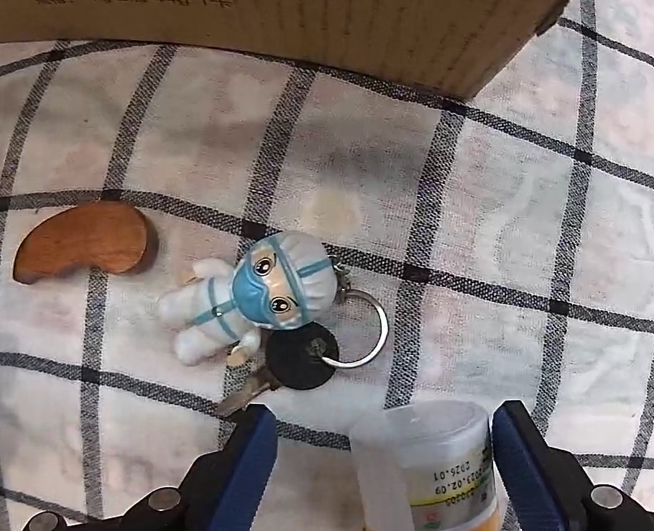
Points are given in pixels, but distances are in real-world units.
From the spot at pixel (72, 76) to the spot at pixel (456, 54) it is 136 millimetres.
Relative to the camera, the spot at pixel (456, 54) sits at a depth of 107 millimetres.
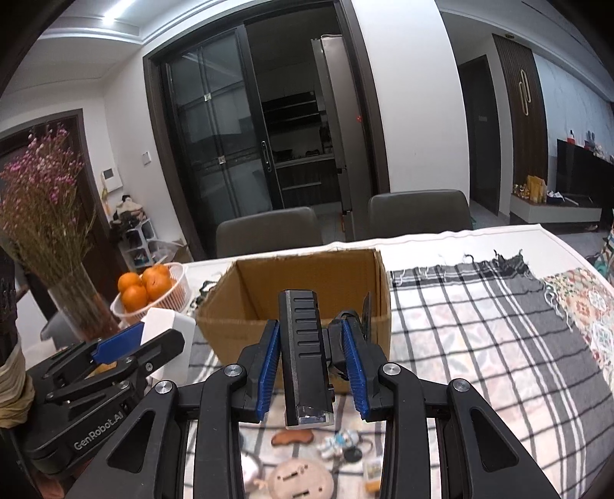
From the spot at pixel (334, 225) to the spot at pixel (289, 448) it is 2668 millimetres.
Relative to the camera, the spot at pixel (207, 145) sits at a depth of 1443 millimetres.
